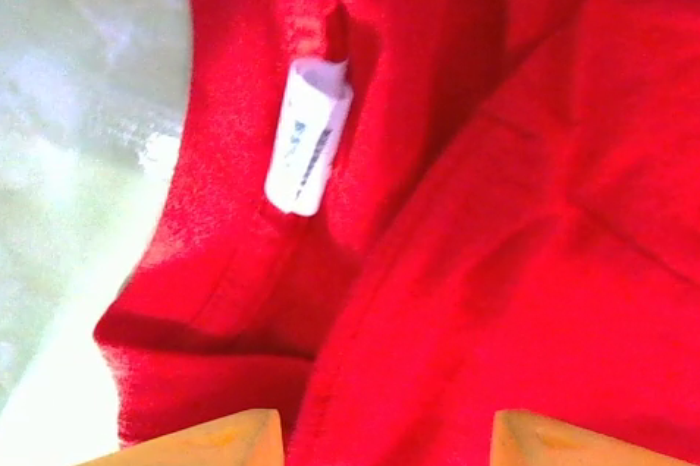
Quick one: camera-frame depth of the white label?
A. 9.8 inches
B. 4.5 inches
B
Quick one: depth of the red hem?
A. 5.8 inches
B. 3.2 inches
A
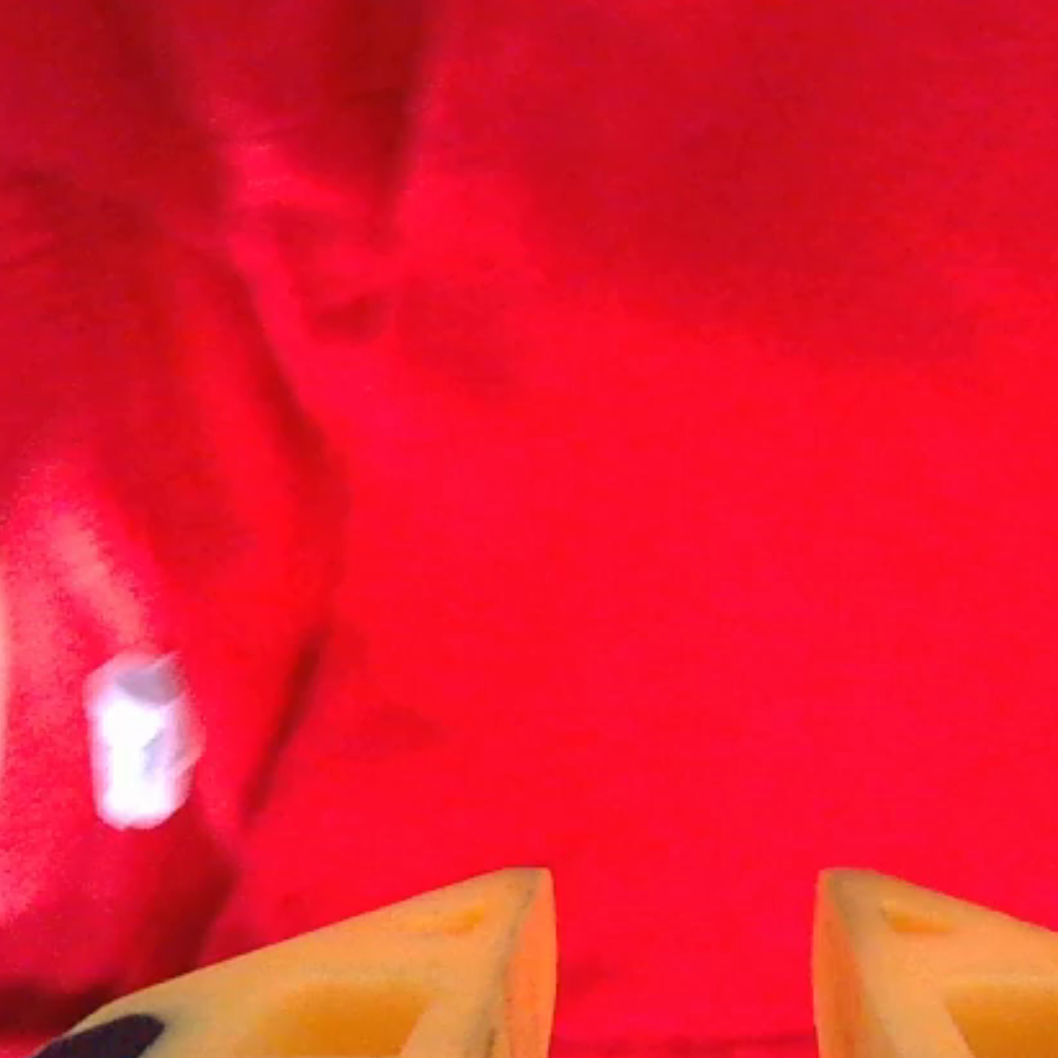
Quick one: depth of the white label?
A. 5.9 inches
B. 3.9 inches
A
